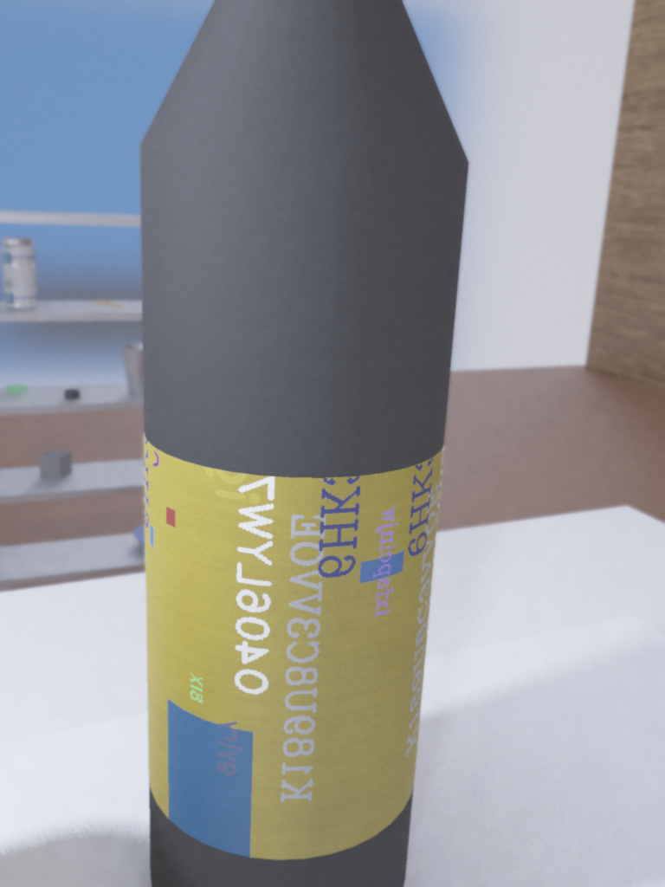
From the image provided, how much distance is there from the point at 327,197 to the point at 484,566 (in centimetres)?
38.9

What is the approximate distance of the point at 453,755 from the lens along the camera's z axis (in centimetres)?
35.6

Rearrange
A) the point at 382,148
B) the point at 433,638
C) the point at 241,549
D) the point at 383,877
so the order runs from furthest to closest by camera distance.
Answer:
the point at 433,638, the point at 383,877, the point at 241,549, the point at 382,148

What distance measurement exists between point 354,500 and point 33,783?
0.661ft

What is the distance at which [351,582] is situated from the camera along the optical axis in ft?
0.730

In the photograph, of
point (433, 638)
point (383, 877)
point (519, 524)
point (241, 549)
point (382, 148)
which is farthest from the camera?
point (519, 524)

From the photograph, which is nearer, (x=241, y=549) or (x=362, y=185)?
(x=362, y=185)

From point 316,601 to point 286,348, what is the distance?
67mm

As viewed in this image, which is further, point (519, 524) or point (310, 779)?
point (519, 524)

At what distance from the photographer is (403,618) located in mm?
238

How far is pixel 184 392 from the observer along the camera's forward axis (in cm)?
21.4

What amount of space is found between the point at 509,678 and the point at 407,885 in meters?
0.146

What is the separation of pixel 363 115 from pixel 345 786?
17.8 centimetres

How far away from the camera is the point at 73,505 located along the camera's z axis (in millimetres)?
2858

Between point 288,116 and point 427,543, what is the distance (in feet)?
0.392

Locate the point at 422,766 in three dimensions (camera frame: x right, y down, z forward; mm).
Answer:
(37, 132, 349)

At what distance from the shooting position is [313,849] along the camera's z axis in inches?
9.59

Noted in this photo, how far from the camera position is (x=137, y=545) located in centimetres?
205.5

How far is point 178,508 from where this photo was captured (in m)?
0.224

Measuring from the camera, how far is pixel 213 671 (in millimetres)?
230

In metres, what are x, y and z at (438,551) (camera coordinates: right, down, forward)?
(0.070, 0.071, 0.564)

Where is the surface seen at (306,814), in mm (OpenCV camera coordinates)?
(-7, 104, 239)
